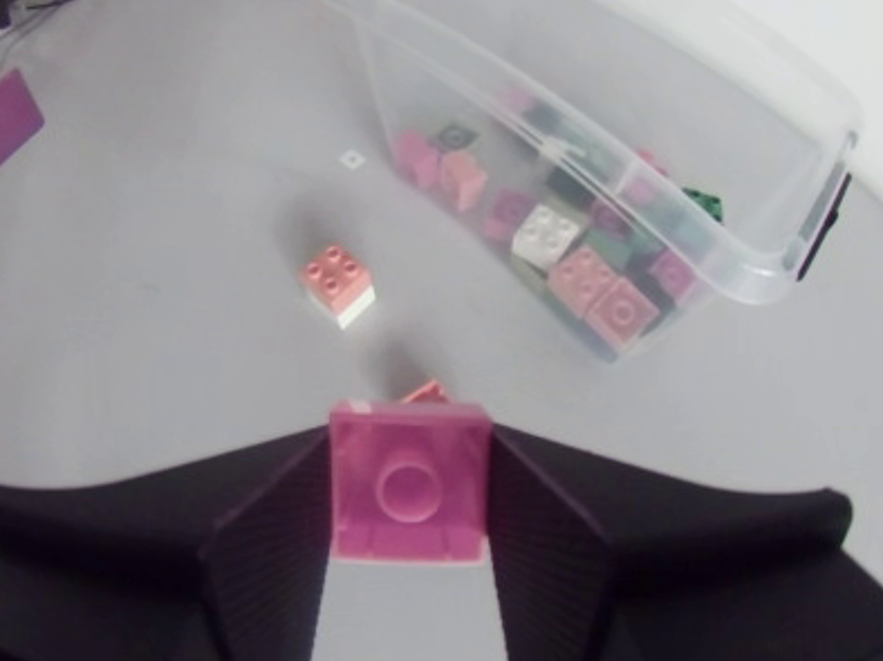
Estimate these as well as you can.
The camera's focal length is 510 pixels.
**The orange-on-white brick @ (337, 281): how wide in meters?**
0.05m.

**what depth is the pink brick @ (409, 482) at
(in meters)**
0.10m.

**Find the depth of the container @ (619, 36). (in meters)**
0.30m.

